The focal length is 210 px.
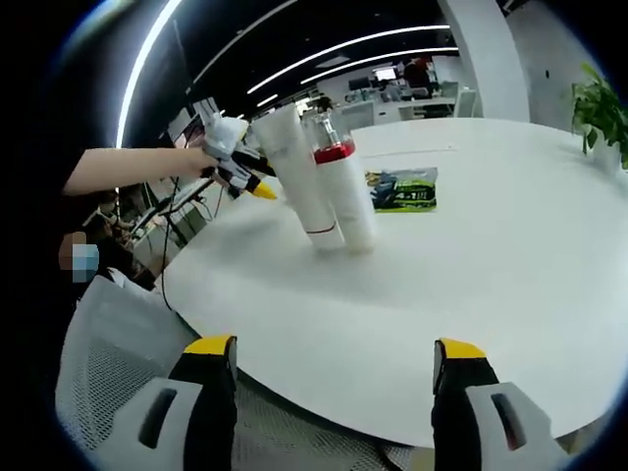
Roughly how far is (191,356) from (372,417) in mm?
129

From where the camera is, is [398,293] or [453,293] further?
[398,293]

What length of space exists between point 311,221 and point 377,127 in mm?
942

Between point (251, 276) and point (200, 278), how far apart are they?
0.487ft

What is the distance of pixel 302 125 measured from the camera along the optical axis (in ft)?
0.60

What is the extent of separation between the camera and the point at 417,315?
165 mm

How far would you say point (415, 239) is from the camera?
0.24 metres

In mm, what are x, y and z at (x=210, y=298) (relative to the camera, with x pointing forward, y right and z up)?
(290, -188, -89)

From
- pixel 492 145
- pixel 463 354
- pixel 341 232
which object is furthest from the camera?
pixel 492 145

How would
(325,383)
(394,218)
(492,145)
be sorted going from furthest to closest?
(492,145) > (394,218) > (325,383)

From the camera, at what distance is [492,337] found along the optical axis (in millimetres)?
117

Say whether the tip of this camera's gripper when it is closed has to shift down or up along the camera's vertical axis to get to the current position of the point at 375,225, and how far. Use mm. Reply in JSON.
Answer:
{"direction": "up", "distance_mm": 78}

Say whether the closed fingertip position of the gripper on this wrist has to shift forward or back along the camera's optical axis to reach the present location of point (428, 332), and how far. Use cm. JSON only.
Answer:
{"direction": "forward", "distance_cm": 2.1}

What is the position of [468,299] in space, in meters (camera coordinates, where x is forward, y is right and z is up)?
(0.154, 0.131, -0.052)

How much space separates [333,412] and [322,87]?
20.949 ft

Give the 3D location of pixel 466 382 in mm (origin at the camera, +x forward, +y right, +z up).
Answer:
(53, 55, -54)

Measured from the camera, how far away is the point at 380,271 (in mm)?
223

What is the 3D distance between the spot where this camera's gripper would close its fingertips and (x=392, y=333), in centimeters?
6.1

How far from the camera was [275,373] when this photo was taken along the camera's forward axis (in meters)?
0.16

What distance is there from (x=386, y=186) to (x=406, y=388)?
12.75 inches

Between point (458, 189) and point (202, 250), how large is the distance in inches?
22.57

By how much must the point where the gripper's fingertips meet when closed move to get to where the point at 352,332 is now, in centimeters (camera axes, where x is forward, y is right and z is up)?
(4.9, 1.3, -2.6)

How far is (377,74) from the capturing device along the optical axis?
378.3 cm

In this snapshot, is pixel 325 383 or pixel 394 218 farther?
pixel 394 218

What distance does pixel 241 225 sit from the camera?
1.565ft

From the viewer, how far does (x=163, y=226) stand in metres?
1.41

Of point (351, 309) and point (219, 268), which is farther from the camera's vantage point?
point (219, 268)
